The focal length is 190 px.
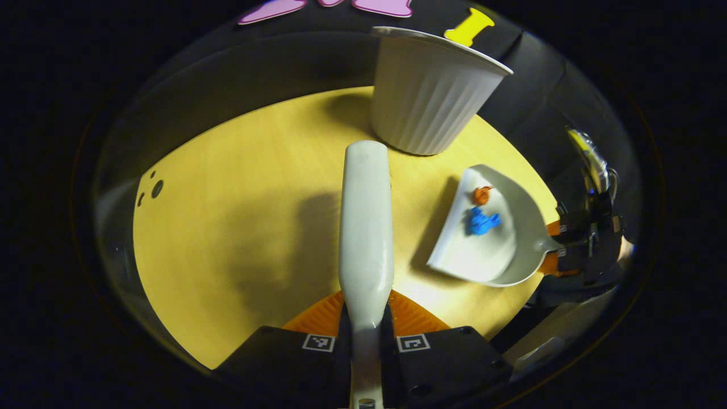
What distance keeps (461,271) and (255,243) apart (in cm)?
28.2

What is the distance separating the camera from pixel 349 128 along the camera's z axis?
0.316m

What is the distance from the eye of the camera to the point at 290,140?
0.924ft

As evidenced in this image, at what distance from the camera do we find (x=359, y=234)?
10.8 centimetres

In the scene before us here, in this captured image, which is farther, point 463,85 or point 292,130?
point 292,130

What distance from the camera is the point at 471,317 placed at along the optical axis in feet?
0.635

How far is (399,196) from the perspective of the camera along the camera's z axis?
266 millimetres

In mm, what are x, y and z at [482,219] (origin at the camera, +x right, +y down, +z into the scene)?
(178, 18, 229)

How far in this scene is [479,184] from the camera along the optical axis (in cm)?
27.2

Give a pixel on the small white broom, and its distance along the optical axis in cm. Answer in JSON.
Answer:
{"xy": [366, 227], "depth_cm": 10.9}

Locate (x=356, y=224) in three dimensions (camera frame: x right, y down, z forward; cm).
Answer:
(-0.4, 1.1, 11.1)

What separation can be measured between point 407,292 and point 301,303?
0.133 m

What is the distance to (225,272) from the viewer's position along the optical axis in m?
0.175

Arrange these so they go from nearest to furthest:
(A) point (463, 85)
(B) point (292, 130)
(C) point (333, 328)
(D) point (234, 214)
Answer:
(C) point (333, 328), (A) point (463, 85), (D) point (234, 214), (B) point (292, 130)

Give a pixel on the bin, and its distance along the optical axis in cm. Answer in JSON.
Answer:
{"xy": [425, 96], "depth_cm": 18.1}

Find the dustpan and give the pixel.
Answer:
(511,250)

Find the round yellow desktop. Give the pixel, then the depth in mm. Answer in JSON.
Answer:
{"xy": [239, 216], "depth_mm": 211}

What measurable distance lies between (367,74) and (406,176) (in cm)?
30.0

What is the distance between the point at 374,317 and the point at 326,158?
25.6 centimetres

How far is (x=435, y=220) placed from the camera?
256 millimetres

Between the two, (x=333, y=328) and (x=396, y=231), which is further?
(x=396, y=231)
